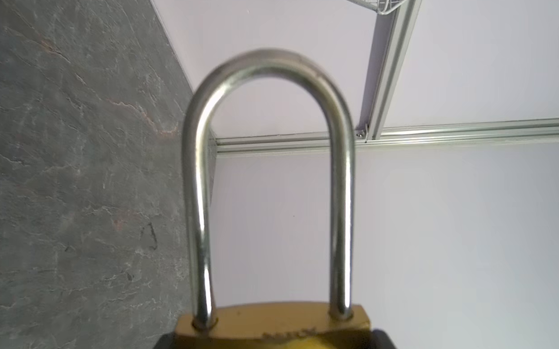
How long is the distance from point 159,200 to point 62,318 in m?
0.204

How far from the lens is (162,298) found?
439mm

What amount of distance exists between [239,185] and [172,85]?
31.5 centimetres

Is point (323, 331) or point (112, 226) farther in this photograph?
point (112, 226)

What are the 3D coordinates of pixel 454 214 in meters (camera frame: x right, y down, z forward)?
(0.388, 0.084, 0.694)

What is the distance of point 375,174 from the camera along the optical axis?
2.452ft

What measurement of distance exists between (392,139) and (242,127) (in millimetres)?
371

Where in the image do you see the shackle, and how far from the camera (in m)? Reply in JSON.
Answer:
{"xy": [270, 176], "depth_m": 0.767}

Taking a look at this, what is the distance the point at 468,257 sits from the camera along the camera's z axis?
65.4cm

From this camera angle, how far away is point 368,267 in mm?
660

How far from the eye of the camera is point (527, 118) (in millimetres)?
735

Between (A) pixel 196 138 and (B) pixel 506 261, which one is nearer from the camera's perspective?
(A) pixel 196 138

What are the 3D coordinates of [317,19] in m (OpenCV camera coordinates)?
(0.063, -0.245, 0.520)

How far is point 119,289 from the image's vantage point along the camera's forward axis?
33.9 cm

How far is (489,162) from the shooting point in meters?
0.737

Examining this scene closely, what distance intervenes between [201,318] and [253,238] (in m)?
0.628

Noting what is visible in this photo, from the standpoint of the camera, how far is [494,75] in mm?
616

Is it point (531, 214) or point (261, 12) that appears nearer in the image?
point (261, 12)
